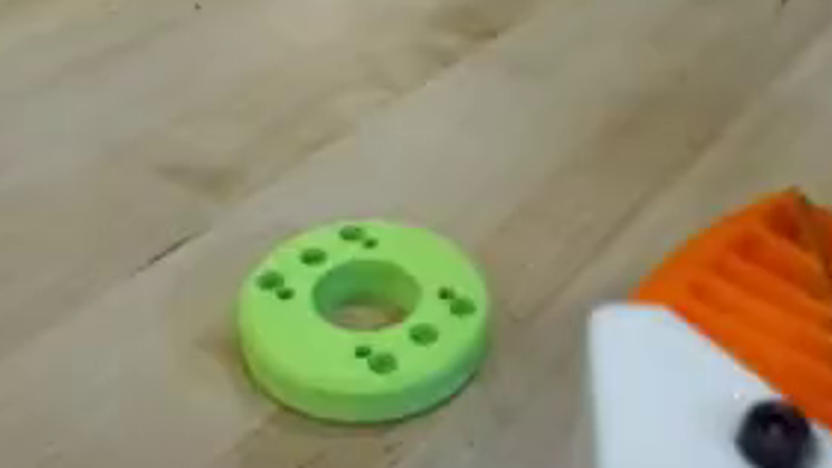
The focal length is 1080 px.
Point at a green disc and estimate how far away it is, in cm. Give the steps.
Position in the image: (362, 303)
Opposite edges: (238, 321), (487, 321)
Size in the image = 487 - 238 = 249 px
Real size ~ 8.5 cm
Depth = focal length * real size / size in the image = 1080 * 8.5 / 249 = 36.9 cm
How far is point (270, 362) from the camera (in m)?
0.357
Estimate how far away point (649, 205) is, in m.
0.473
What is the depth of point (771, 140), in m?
0.523
